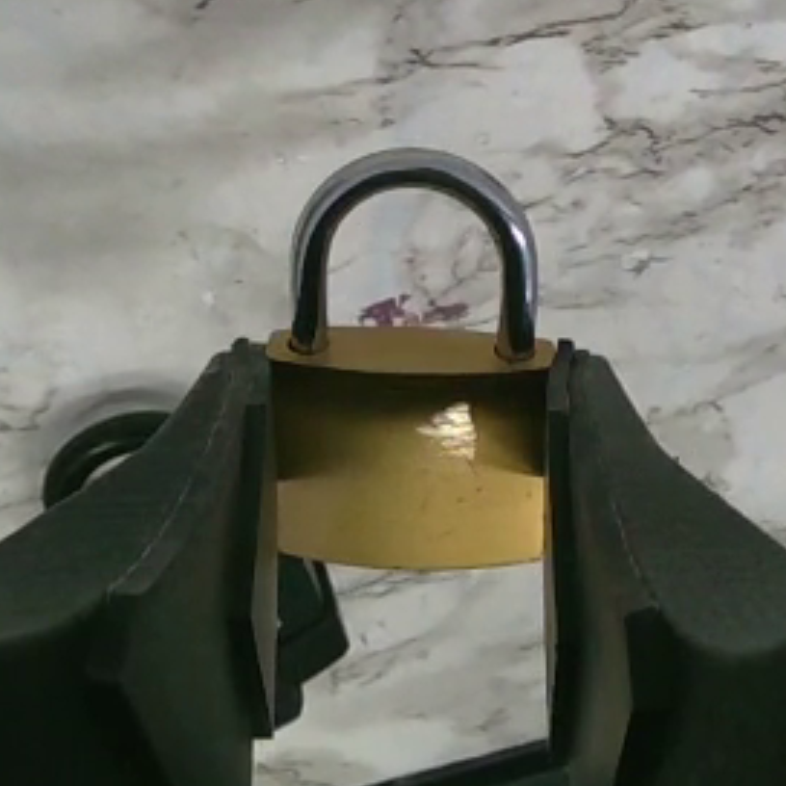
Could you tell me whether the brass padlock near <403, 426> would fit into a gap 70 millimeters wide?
Yep.

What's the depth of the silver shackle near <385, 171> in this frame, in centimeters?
14.0 centimeters.

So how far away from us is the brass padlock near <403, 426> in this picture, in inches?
5.6 inches.

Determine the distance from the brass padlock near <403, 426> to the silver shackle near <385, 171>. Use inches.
1.3 inches.

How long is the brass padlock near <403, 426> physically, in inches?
2.2 inches.

